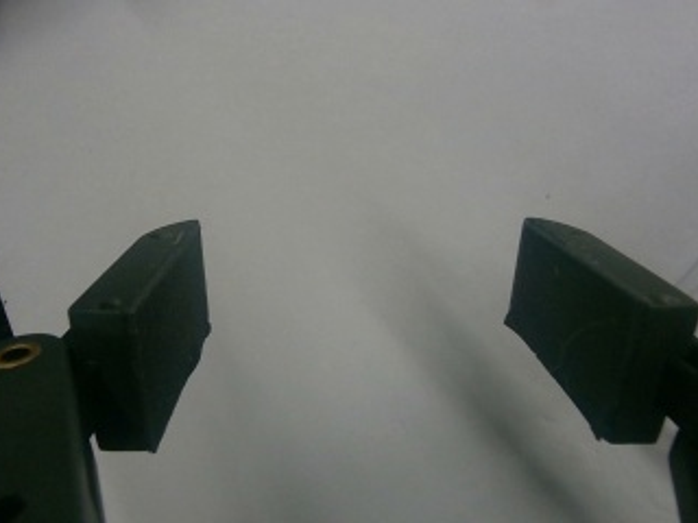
Input: How far is the surface at [299, 489] from the surface at [310, 375]?
Output: 33 millimeters
Input: How much farther than the surface at [583, 325] is the surface at [299, 489] from the camera?
Output: 53 millimeters
Input: Would you say the surface at [20, 173] or the surface at [413, 81] is farther from the camera?
Output: the surface at [20, 173]
Input: is the surface at [332, 125] nearer to camera compared to the surface at [310, 375]
Output: no
Input: depth from camera for the surface at [651, 500]
Output: 118 millimeters
Input: Compute the norm of the vector from the surface at [413, 81] to the surface at [332, 125].
Output: 37 millimeters
